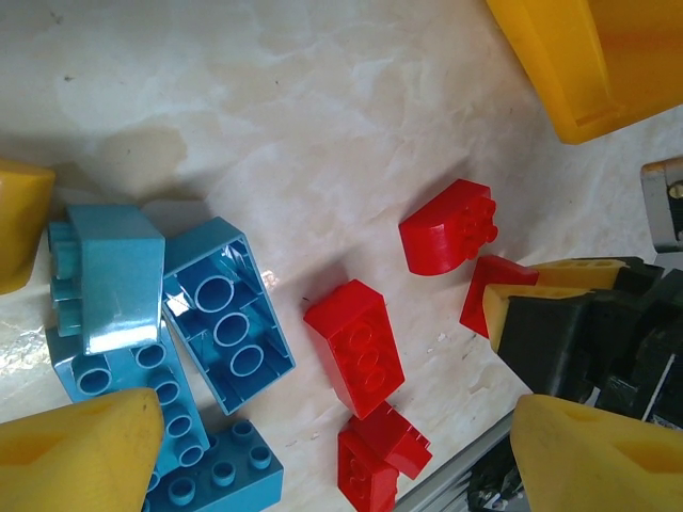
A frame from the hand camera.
[request] Reading this image like a line of Arabic text, which would you reach first, the blue legos or the red lego at pixel 358,347?
[reply] the red lego
[request] To carry something from the blue legos over to the red lego at pixel 358,347, which direction in the camera image does the arm travel, right or left?
[reply] right
[request] For a grab at the centre of this view, which way should the robot correct to get the orange bin at pixel 598,65, right or left?
[reply] right
